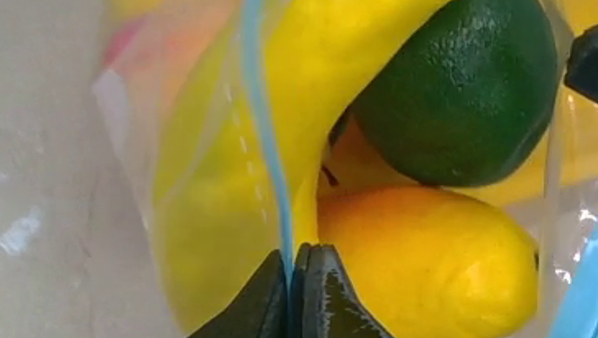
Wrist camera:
which nearer the orange mango at (432, 263) or the surface at (298, 25) = The surface at (298, 25)
the surface at (156, 327) depth value = 35.0 centimetres
viewer distance to the dark green avocado at (467, 84) = 17.7 centimetres
the surface at (303, 335) distance from viewpoint = 9.5 centimetres
the dark green avocado at (467, 84) to the orange mango at (432, 263) dist = 4.8 centimetres
estimated depth of the surface at (51, 20) = 34.6 centimetres
camera depth of the surface at (480, 330) = 19.1 centimetres
the surface at (437, 253) depth from viewpoint = 18.9 centimetres
